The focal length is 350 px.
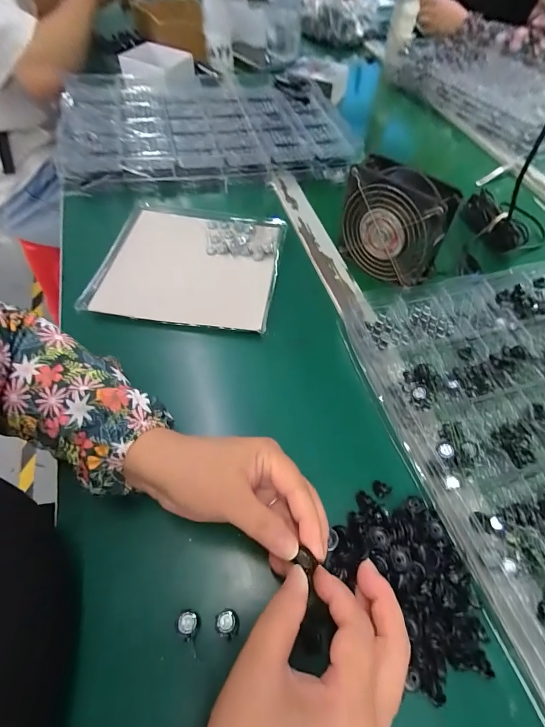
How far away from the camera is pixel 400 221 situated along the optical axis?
406 mm

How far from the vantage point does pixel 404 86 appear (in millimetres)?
903

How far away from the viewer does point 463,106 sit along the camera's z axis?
0.785 meters

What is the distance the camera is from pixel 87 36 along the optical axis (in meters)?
0.924

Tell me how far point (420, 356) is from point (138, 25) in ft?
3.743

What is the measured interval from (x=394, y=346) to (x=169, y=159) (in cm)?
43.9

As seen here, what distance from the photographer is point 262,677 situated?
0.508 feet

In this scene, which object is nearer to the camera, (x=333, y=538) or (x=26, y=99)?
(x=333, y=538)

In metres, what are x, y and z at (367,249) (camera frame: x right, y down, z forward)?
(0.124, -0.141, 0.455)

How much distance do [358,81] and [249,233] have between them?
1030 mm

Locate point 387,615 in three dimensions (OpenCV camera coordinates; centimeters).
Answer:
(6.5, 14.0, 18.2)

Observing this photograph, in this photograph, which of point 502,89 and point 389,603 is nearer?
point 389,603

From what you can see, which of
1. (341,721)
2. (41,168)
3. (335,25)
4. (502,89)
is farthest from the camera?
(335,25)

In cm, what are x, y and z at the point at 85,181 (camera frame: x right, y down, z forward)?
(-25.7, -24.9, 53.0)

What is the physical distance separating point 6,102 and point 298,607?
105.4 centimetres

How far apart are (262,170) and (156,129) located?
7.75 inches

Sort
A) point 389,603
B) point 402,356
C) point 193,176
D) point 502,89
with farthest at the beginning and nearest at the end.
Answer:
point 502,89 → point 193,176 → point 402,356 → point 389,603

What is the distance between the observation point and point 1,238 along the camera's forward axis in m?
1.837

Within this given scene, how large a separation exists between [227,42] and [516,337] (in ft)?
3.186

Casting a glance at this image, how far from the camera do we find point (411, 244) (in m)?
0.411

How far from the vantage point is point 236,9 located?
1.130m

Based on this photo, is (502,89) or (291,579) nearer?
(291,579)

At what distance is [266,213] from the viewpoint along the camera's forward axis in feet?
1.674
